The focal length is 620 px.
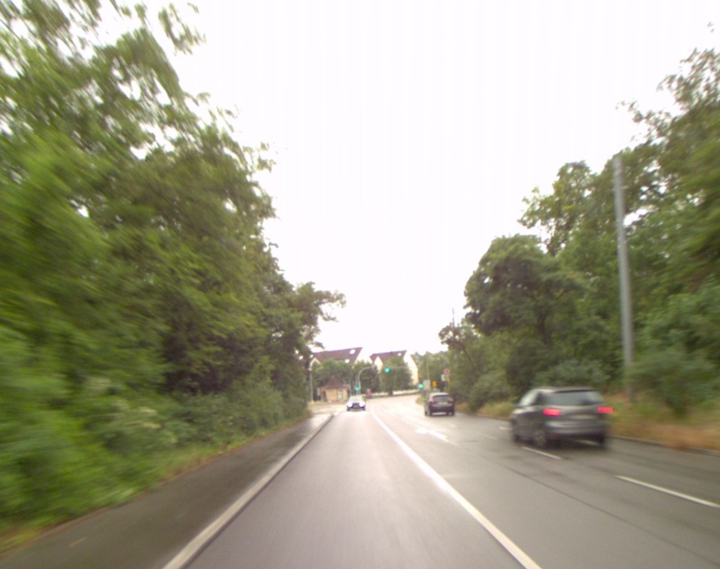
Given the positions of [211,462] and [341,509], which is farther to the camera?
[211,462]

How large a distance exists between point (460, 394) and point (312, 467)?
34823mm

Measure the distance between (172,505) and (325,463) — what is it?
5.99m

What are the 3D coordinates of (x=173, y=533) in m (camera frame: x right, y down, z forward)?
(-2.21, 2.91, 6.89)

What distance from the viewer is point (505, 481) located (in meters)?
10.6

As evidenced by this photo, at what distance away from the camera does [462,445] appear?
689 inches

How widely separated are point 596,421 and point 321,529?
8802 millimetres

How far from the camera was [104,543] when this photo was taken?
660 cm

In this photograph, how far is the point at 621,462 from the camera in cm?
1260

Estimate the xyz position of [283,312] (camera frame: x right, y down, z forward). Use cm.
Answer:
(-420, 160, 3388)

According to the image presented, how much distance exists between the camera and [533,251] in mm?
27999

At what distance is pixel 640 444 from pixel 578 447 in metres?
3.01

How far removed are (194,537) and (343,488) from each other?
13.9 feet

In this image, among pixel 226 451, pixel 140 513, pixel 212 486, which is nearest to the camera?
pixel 140 513

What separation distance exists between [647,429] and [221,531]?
42.8 ft

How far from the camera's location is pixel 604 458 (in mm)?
13600

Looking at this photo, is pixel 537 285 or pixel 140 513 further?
pixel 537 285

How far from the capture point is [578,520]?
24.1 feet

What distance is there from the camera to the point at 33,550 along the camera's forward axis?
6148 millimetres

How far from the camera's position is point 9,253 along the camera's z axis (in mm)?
9791

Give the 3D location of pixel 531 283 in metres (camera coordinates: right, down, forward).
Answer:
(7.16, 0.06, 26.74)

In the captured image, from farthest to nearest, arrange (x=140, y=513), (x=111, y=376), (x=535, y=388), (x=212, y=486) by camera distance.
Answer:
1. (x=535, y=388)
2. (x=111, y=376)
3. (x=212, y=486)
4. (x=140, y=513)

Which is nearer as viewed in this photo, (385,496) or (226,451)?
(385,496)
